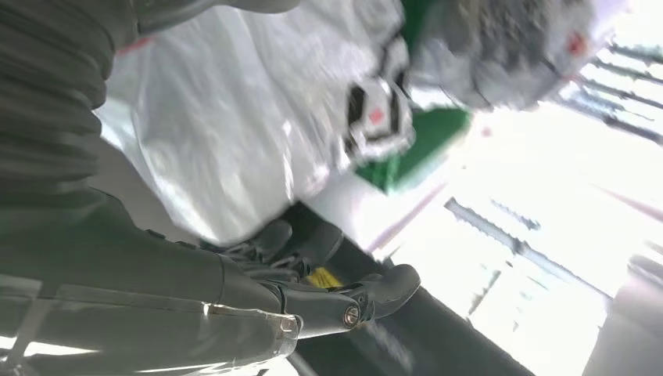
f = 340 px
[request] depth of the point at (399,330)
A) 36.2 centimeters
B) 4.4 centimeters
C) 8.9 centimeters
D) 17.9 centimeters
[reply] A)
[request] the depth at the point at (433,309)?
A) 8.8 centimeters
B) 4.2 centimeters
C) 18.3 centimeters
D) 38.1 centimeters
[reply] D)
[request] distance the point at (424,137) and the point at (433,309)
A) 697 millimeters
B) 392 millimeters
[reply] B)
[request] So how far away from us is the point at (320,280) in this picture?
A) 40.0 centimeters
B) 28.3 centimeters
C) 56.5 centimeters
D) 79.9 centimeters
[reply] A)
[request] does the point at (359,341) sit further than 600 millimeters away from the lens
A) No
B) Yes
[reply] A)
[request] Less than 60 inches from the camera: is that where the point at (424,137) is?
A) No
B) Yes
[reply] B)
